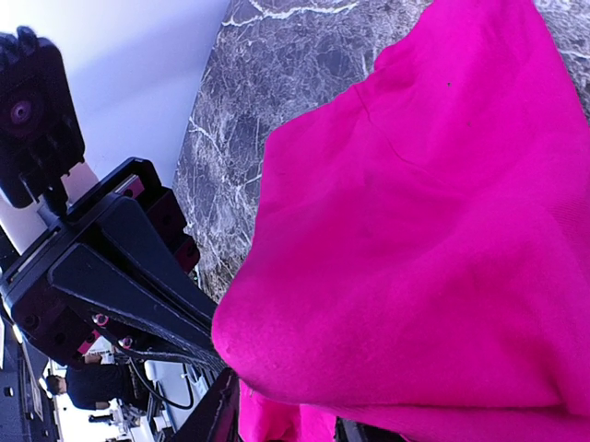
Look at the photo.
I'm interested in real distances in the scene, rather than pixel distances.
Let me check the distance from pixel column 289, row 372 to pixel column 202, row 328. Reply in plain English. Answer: About 3.6 centimeters, straight-line.
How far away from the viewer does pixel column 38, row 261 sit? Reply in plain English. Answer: 9.7 centimeters from the camera.
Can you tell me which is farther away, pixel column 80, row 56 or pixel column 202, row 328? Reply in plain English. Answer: Pixel column 80, row 56 is further away.
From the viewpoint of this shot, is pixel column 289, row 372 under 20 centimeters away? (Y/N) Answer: Y
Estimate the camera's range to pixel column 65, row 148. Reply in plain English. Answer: The depth is 8.6 centimeters.
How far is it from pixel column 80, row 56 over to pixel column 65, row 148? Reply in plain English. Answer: My estimate is 40.8 centimeters.
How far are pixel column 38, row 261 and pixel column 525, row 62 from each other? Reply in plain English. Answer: Around 21.4 centimeters.
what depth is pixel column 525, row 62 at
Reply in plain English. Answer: I'd estimate 9.5 centimeters.
